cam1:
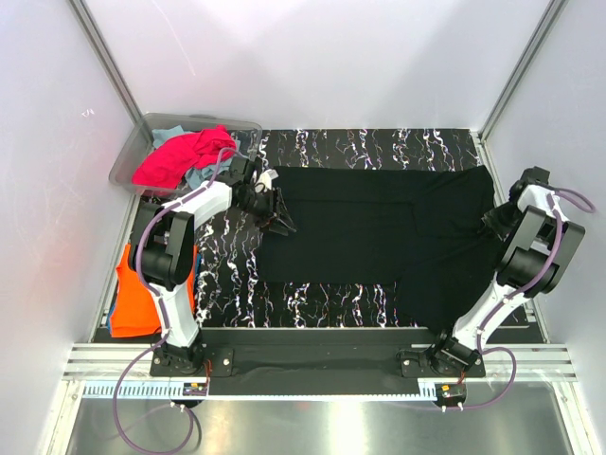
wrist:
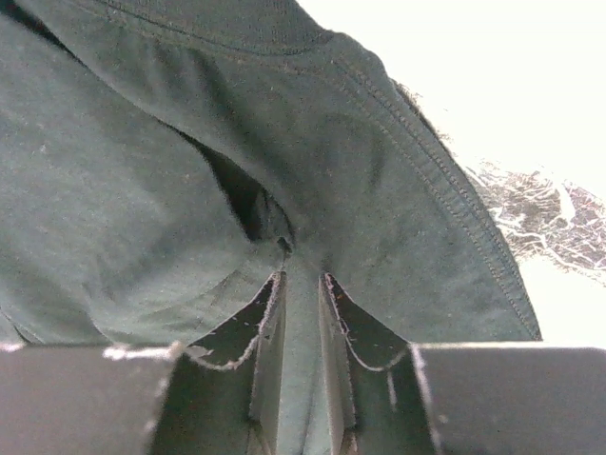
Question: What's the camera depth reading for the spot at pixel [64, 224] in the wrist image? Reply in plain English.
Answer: 19.8 cm or so.

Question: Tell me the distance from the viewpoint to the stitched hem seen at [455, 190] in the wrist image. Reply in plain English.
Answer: Around 15.3 cm.

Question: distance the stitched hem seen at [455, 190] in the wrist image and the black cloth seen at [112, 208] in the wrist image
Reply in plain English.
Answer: Just about 16.4 cm.

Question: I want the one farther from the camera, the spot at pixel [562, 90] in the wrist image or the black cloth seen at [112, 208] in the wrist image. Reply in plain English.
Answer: The black cloth seen at [112, 208] in the wrist image is further.

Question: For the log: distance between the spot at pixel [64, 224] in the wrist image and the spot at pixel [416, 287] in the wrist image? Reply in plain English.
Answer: Estimated: 18.9 cm.

